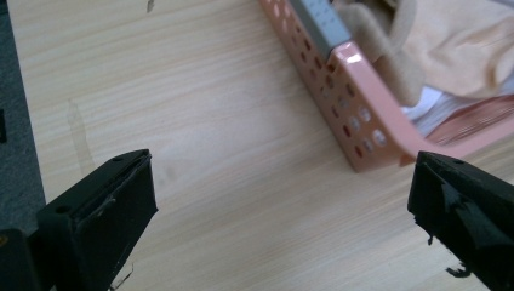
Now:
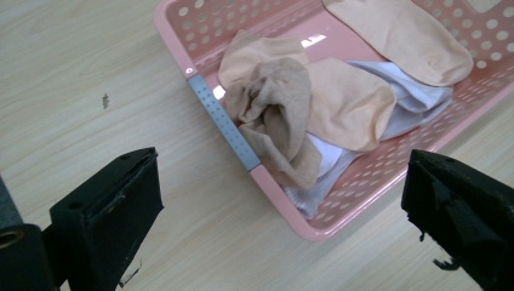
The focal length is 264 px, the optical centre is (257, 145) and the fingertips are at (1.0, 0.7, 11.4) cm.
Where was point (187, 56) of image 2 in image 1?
out of view
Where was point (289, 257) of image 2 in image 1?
[349, 225]
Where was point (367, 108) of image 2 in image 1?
[483, 46]
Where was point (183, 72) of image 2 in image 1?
out of view
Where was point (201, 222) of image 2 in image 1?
[237, 157]
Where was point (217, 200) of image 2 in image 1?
[262, 135]
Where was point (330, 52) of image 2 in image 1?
out of view
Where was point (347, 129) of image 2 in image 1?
[453, 65]
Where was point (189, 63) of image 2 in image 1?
out of view
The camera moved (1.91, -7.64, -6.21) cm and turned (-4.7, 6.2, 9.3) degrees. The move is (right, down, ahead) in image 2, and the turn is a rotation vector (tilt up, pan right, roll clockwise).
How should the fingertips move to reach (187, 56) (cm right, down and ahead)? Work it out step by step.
In image 1: out of view, so can't triangulate
Estimated depth ≈ 19.2 cm
Right of the camera = (x − centre x) × depth / focal length = (187 − 257) × 19.2 / 264 = -5.1 cm
Down from the camera = (y − centre y) × depth / focal length = (56 − 145) × 19.2 / 264 = -6.5 cm
From the fingertips = (right, down, depth) − fingertips = (-5.1, -6.5, 19.2) − (1.0, 0.7, 11.4) = (-6.1, -7.2, 7.8) cm
If I closed now, would that point be between the fingertips? no
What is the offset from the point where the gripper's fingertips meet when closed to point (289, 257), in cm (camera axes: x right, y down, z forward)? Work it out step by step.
In image 1: (349, 225)
Lens distortion: small
Without the rotation = (349, 225) rotated by (4.7, -6.2, -9.3) degrees = (326, 187)
Shift in y = 187 − 257 = -70 px
Pixels from centre = 187 − 145 = 42 px
Depth = (focal length × move down − pixels from centre × move ahead) / shift = (264 × (-7.64) − 42 × (-6.21)) / (-70) = (-2016.96 − (-260.82)) / (-70) = -1756.14 / (-70) = 25.1 cm
Right of the camera = (x − centre x) × depth / focal length = (289 − 257) × 25.1 / 264 = 3.0 cm
Down from the camera = (y − centre y) × depth / focal length = (257 − 145) × 25.1 / 264 = 10.6 cm
From the fingertips = (right, down, depth) − fingertips = (3.0, 10.6, 25.1) − (1.0, 0.7, 11.4) = (2.0, 9.9, 13.7) cm
If I closed now, would that point be between the fingertips? no
